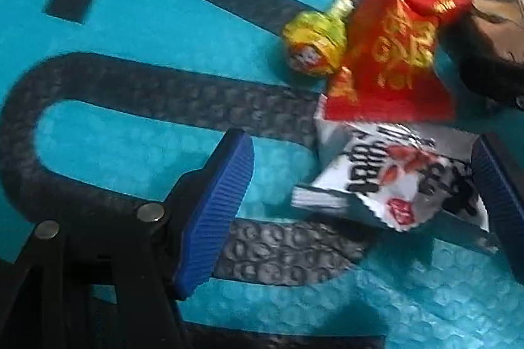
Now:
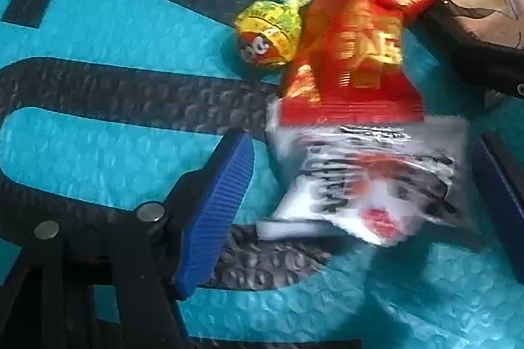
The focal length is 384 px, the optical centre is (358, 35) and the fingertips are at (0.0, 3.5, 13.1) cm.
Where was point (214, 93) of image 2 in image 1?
[260, 98]
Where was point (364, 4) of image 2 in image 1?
[398, 10]
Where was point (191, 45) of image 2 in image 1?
[238, 51]
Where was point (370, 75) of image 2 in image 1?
[403, 77]
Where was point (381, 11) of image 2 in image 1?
[415, 17]
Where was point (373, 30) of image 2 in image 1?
[406, 36]
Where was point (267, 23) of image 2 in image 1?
[317, 34]
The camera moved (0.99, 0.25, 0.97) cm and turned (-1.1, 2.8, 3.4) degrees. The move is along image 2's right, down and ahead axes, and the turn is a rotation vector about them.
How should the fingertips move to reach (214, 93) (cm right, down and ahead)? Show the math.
Match in image 1: (260, 98)
Lens distortion: too large to triangulate
Depth by eye ≈ 14.2 cm
Right of the camera ≈ -5.6 cm
Down from the camera ≈ 2.3 cm
From the fingertips = (right, down, depth) − fingertips = (-5.6, 2.3, 14.2) − (0.0, 3.5, 13.1) = (-5.6, -1.2, 1.1) cm
Between the fingers? no
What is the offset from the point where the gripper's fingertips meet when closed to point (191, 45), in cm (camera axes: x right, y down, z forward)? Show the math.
Match in image 1: (238, 51)
Lens distortion: too large to triangulate
Depth by eye ≈ 15.1 cm
Right of the camera ≈ -7.0 cm
Down from the camera ≈ 0.4 cm
From the fingertips = (right, down, depth) − fingertips = (-7.0, 0.4, 15.1) − (0.0, 3.5, 13.1) = (-7.0, -3.1, 2.0) cm
Between the fingers? no
